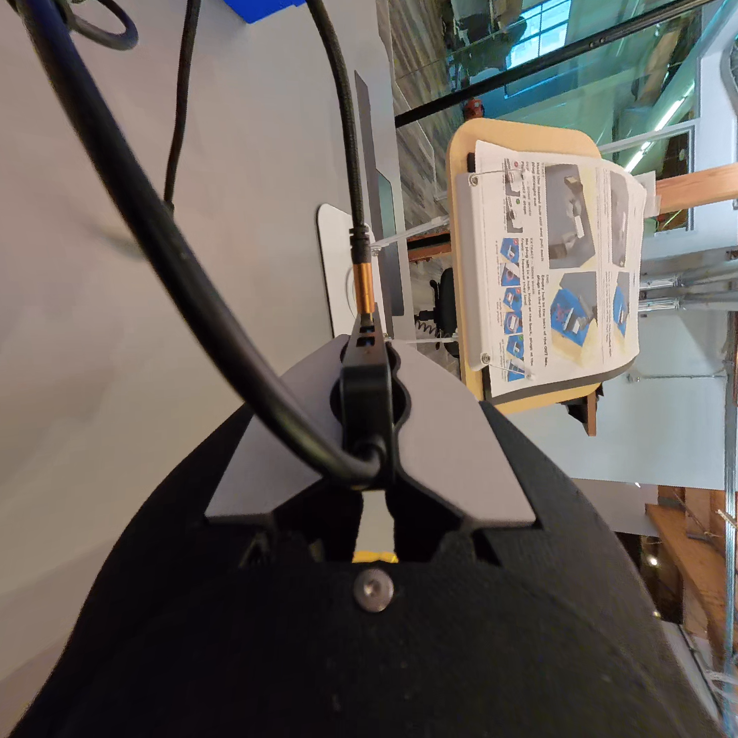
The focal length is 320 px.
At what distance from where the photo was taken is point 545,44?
168.07 inches

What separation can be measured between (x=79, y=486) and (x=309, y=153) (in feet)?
1.275

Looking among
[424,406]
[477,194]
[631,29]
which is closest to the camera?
[424,406]

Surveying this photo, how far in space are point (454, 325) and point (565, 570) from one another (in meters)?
1.835

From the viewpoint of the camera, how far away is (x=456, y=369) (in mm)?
4229

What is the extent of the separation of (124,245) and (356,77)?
0.516 metres

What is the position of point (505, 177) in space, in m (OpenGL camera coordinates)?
(0.158, 0.221, -0.367)

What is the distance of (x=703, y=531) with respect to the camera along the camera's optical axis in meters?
4.786

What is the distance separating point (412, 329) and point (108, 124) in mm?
675

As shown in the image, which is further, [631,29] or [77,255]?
[631,29]

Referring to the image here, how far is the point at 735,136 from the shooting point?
9.132ft

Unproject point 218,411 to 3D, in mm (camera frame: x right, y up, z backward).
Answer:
(-116, -33, -253)

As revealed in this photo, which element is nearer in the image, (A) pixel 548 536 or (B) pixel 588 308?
(A) pixel 548 536

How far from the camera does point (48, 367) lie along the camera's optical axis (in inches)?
6.47

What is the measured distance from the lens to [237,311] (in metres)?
0.274

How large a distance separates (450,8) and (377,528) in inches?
275.16

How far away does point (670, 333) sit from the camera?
3.692 meters

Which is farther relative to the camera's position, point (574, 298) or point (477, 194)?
point (574, 298)

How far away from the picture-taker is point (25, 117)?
0.160m

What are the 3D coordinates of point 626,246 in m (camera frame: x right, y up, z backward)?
(0.381, 0.182, -0.471)

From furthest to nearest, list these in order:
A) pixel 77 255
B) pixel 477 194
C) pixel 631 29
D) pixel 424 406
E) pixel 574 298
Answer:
pixel 631 29
pixel 574 298
pixel 477 194
pixel 77 255
pixel 424 406

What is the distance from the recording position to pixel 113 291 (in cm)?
19.2

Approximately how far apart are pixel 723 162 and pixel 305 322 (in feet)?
14.621
